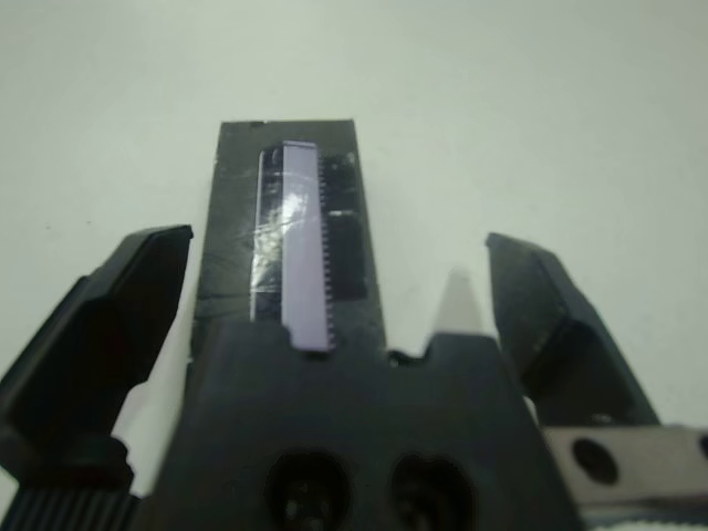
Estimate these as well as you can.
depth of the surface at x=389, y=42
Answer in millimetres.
around 234mm
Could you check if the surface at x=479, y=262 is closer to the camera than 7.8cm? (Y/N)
N
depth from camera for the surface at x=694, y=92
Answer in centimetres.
around 21.8cm
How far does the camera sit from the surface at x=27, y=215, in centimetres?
around 15.9cm
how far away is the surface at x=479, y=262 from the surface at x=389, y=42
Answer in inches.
around 7.2in
